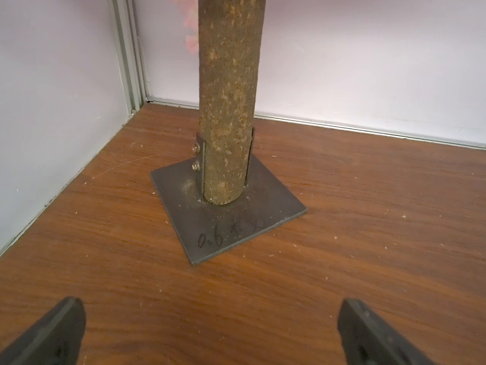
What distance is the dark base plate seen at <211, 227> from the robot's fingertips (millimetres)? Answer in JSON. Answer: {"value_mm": 174}
